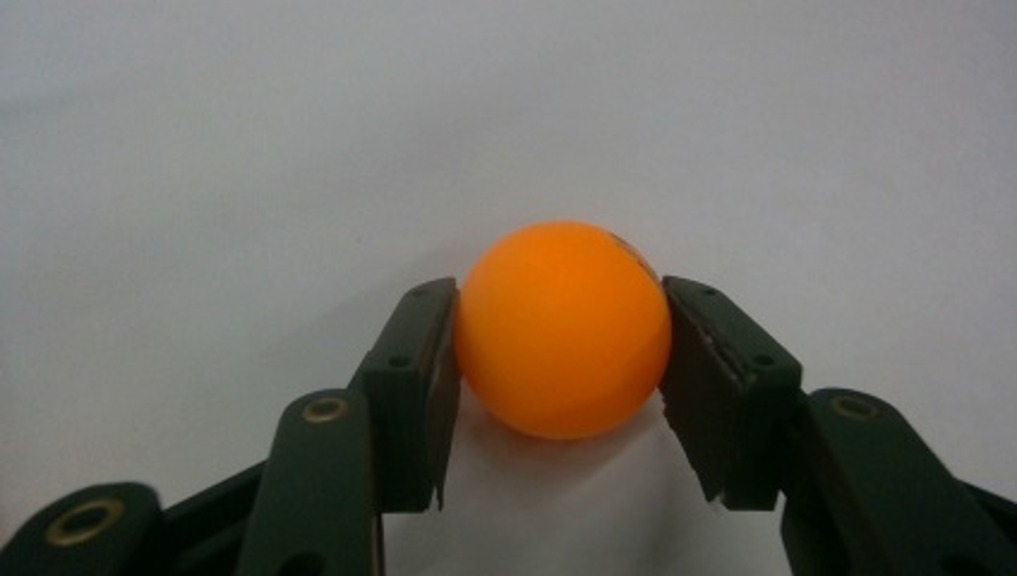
Tell me how wide the orange ball located at (562, 318) is. (in centimeters)
The orange ball located at (562, 318): about 3.2 cm.
Tell me how far into the scene the orange ball located at (562, 318) sits, measured from the camera. (in centimeters)
Roughly 7.1 cm from the viewpoint.
